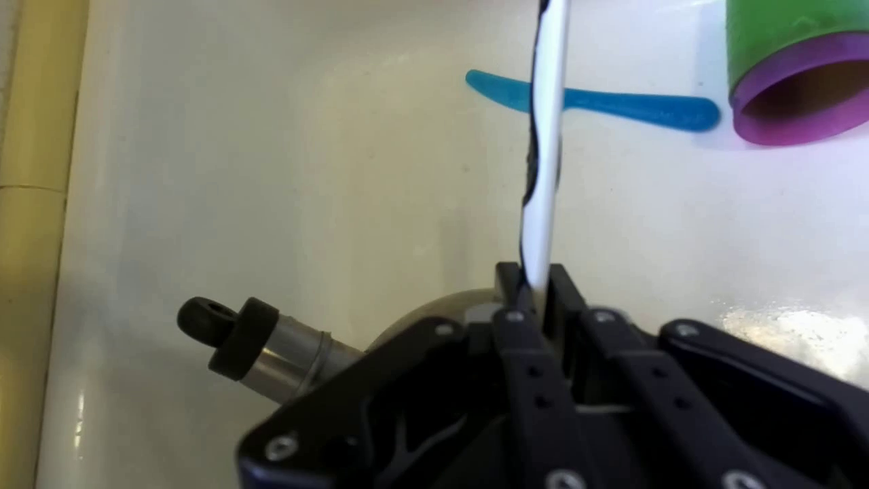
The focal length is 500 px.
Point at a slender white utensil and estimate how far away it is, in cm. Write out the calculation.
Pixel: (550, 45)
Opposite edges: (527, 159), (560, 161)
Size in the image = sqrt((560 - 527)^2 + (161 - 159)^2) = 33 px
Real size: about 1.0 cm
Distance from the camera = focal length * real size / size in the image = 500 * 1.0 / 33 = 15.2 cm
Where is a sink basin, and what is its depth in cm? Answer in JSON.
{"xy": [297, 177], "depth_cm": 38.1}
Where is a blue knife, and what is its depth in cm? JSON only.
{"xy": [671, 111], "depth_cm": 33.2}
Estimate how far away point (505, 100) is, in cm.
36.7
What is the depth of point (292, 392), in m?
0.220
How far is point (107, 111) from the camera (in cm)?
26.0
